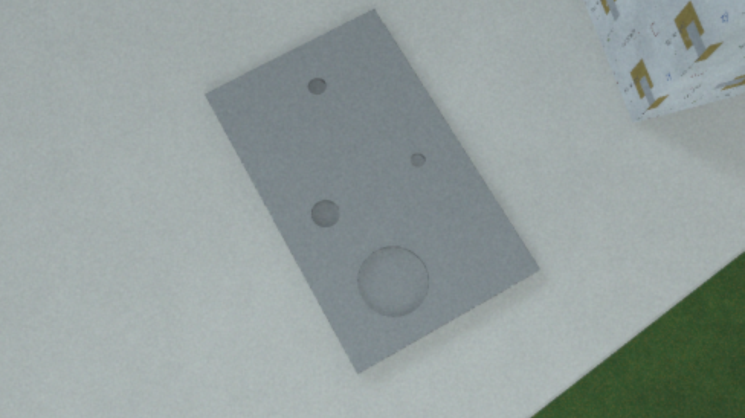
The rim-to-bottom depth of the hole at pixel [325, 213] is 0.2 inches.
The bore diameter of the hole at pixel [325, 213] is 0.7 inches.
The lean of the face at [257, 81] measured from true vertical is 90°.
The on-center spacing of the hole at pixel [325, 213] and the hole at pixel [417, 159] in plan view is 2.6 inches.
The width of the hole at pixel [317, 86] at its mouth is 0.5 inches.
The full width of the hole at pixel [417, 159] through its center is 0.4 inches.
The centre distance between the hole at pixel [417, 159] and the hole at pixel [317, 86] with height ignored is 3.1 inches.
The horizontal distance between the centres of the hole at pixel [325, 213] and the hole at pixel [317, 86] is 3.3 inches.
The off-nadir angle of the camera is 16°.
